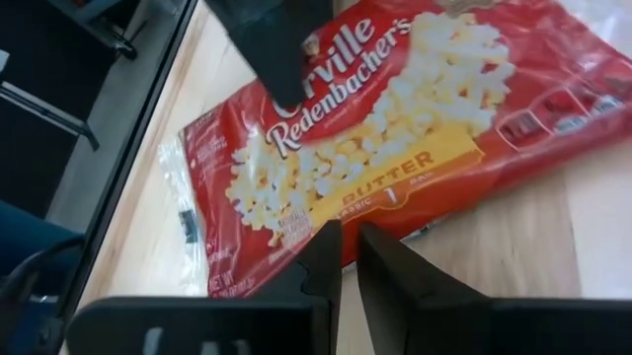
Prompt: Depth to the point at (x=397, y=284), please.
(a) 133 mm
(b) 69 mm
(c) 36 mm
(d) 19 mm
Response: b

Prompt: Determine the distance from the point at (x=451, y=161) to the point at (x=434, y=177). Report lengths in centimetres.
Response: 0.7 cm

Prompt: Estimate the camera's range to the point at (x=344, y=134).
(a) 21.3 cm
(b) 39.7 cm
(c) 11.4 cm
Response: c

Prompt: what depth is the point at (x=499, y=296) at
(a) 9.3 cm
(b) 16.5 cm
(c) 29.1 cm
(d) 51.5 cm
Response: a

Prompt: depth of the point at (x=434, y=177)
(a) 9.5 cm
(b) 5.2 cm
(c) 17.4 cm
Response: a

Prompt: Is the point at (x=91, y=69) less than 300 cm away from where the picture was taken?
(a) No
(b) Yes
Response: b

